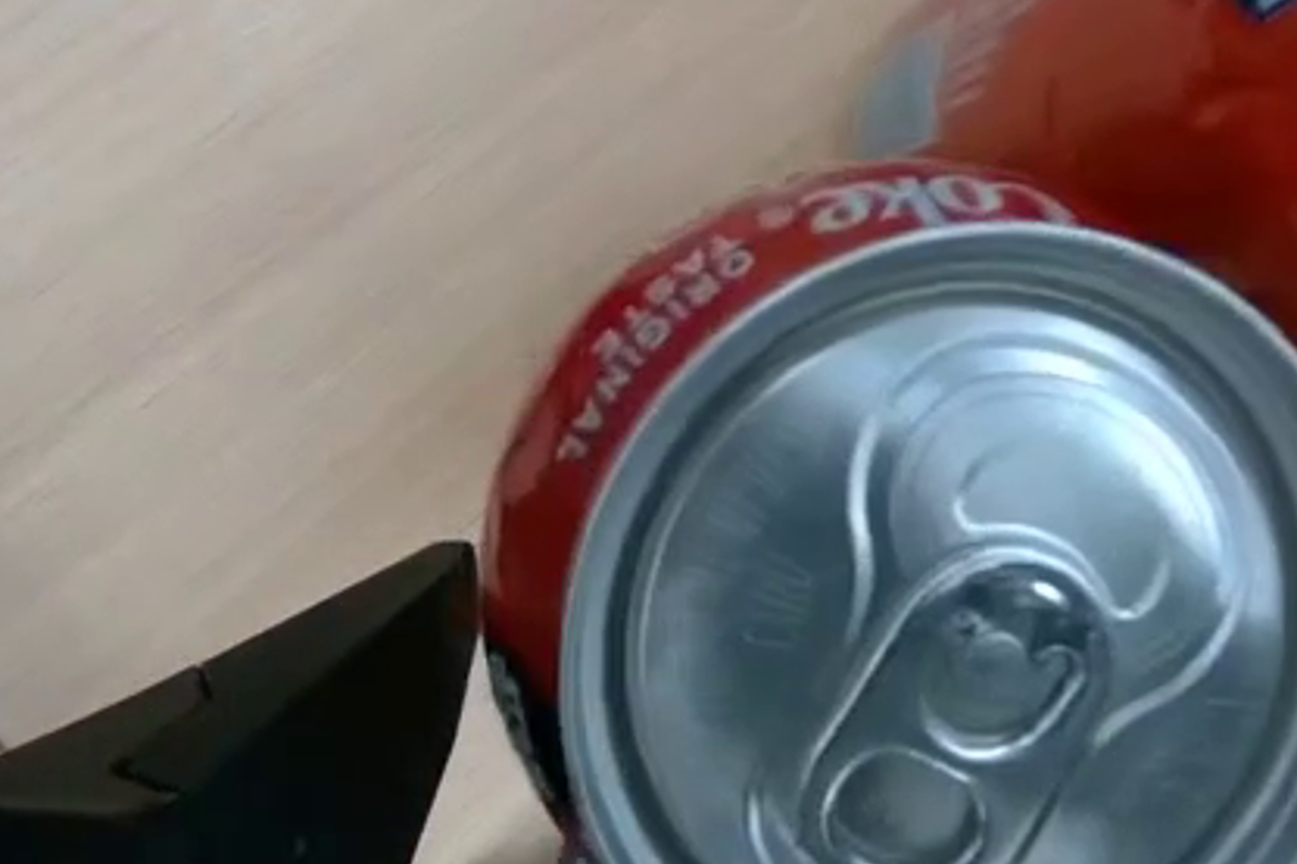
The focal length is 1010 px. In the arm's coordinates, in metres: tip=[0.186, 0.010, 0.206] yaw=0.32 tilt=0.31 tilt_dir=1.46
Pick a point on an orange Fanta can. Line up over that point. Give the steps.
Orange Fanta can: pixel (1205, 88)
Where the gripper would land: (824, 574)
Offset right in the image ≈ 0.021 m
Offset up in the image ≈ 0.046 m
Image right, in the arm's axes = (cos(yaw), sin(yaw)) = (cos(0.32), sin(0.32)) = (0.949, 0.315)
Image up, in the arm's axes = (-sin(yaw), cos(yaw)) = (-0.315, 0.949)
Move = offset right * image right + offset up * image up = 0.021 * (0.949, 0.315) + 0.046 * (-0.315, 0.949) = (0.005, 0.050) m
New position = tip + move = (0.186, 0.010) + (0.005, 0.050) = (0.191, 0.060) m
Length of the move = sqrt(0.005^2 + 0.050^2) = 0.050 m
Lined up before moving (within 0.02 m)? 0.050 >= 0.02, so no
